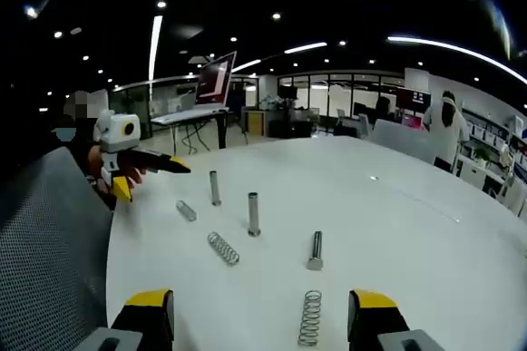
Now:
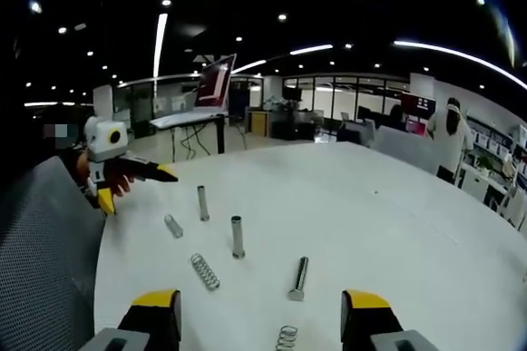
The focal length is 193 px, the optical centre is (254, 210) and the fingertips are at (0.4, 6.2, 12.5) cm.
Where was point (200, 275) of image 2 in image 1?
[218, 252]
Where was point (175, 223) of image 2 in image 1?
[188, 208]
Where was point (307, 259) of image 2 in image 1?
[320, 233]
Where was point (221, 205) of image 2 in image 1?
[230, 192]
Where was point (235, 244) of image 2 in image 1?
[251, 221]
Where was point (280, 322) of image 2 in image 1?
[303, 289]
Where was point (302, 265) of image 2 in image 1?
[316, 238]
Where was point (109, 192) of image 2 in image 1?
[125, 180]
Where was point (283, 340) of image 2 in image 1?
[309, 305]
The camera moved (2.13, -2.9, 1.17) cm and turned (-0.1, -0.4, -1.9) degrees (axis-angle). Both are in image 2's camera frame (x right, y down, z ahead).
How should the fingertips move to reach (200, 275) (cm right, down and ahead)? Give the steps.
Match in image 1: (218, 252)
Lens distortion: too large to triangulate
Depth ≈ 21.8 cm
Right of the camera ≈ -6.6 cm
Down from the camera ≈ 7.9 cm
Offset = (right, down, depth) − fingertips = (-6.6, 7.9, 21.8) − (0.4, 6.2, 12.5) = (-7.0, 1.7, 9.3) cm
If I closed now, would that point be between the fingertips? no
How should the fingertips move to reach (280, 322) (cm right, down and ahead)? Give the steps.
Match in image 1: (303, 289)
Lens distortion: too large to triangulate
Depth ≈ 16.5 cm
Right of the camera ≈ 2.6 cm
Down from the camera ≈ 11.1 cm
Offset = (right, down, depth) − fingertips = (2.6, 11.1, 16.5) − (0.4, 6.2, 12.5) = (2.2, 4.9, 4.0) cm
If I closed now, would that point be between the fingertips? no
